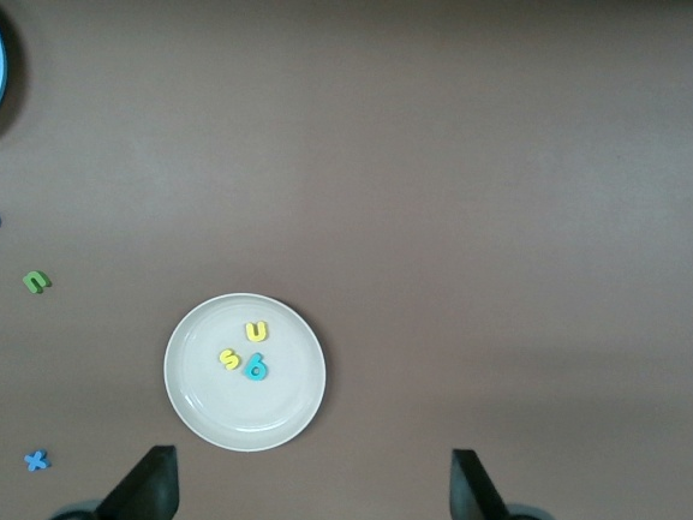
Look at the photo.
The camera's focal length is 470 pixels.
| object width the beige plate | 0.199 m |
